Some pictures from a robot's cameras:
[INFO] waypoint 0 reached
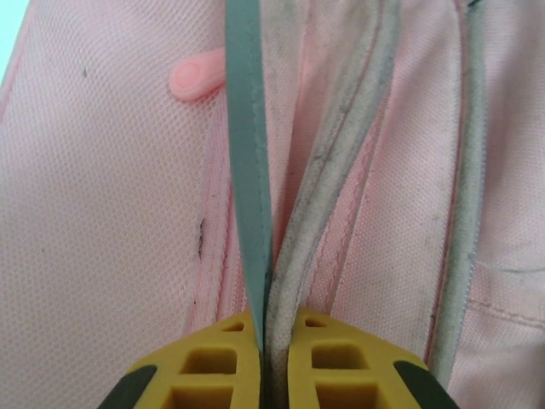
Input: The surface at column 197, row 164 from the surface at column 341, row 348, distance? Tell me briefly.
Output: Estimated: 67 millimetres.
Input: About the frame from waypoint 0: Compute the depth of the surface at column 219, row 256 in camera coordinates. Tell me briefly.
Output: About 98 millimetres.
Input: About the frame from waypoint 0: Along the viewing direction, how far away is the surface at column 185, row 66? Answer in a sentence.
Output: It's 107 millimetres away.
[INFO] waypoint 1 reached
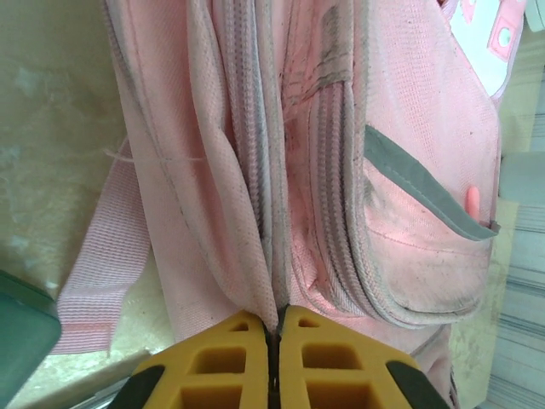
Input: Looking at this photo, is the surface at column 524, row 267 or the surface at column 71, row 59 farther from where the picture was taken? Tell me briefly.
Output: the surface at column 524, row 267
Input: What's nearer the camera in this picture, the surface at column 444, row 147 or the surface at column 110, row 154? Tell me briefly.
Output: Looks like the surface at column 110, row 154.
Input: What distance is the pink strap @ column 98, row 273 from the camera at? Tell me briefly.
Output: 140 millimetres, roughly.
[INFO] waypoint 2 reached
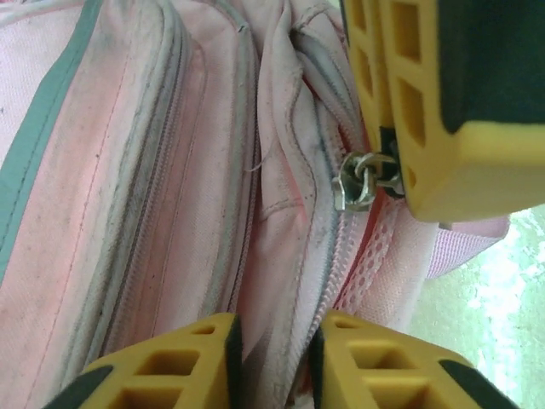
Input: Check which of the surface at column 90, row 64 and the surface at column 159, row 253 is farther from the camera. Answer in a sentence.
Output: I think the surface at column 90, row 64.
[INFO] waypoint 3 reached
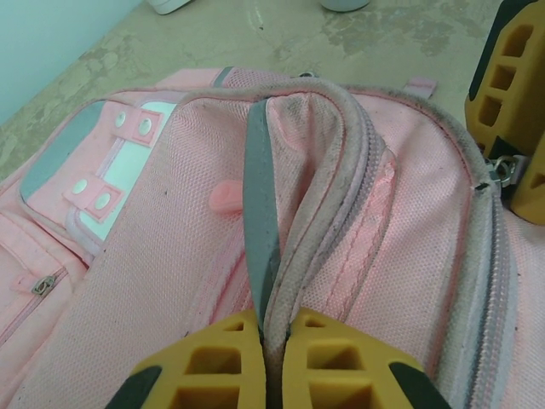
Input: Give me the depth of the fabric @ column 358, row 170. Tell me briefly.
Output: Roughly 88 millimetres.
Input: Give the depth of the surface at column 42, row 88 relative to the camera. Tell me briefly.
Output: Estimated at 515 millimetres.
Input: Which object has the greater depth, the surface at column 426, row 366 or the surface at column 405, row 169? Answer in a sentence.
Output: That would be the surface at column 405, row 169.
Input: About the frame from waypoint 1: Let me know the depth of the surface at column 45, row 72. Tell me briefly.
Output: About 123 millimetres from the camera.
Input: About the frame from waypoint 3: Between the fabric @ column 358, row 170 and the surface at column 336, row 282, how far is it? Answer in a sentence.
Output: That's roughly 31 millimetres.
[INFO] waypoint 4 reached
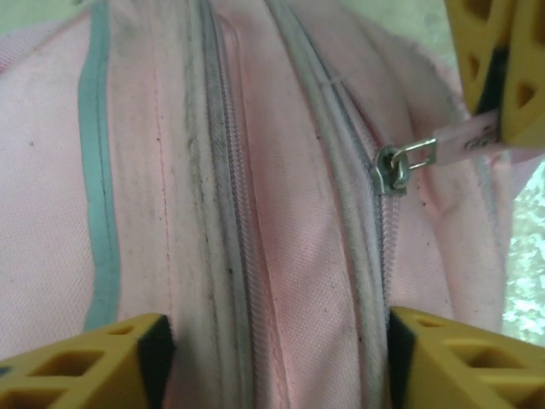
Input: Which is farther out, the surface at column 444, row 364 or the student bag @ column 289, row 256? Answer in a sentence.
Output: The student bag @ column 289, row 256 sits farther back.
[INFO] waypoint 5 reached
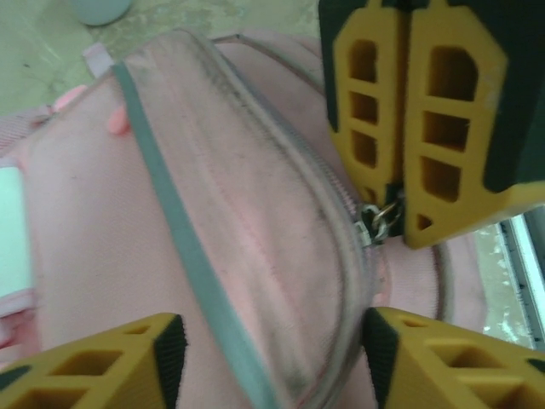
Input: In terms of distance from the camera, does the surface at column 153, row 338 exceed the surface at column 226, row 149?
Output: No
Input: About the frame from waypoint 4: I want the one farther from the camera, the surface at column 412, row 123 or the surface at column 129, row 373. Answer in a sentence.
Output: The surface at column 412, row 123 is further away.
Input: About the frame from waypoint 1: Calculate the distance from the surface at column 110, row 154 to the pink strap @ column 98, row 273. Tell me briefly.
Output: Straight line: 51 millimetres.
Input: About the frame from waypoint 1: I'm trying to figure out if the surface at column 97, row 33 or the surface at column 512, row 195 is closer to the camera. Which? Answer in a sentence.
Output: It looks like the surface at column 97, row 33 is nearer.
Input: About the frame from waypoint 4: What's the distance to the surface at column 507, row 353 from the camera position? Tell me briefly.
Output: 64 millimetres, roughly.
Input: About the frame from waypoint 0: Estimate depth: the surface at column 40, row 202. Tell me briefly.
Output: Roughly 102 millimetres.
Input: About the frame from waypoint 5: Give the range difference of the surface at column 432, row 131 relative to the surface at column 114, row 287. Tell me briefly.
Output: About -76 millimetres.
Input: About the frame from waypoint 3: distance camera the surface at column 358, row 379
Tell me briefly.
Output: 57 millimetres, roughly.
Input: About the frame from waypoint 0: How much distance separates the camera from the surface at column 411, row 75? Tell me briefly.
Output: Looks like 124 millimetres.
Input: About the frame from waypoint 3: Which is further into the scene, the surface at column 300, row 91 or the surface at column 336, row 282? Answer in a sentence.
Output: That would be the surface at column 300, row 91.
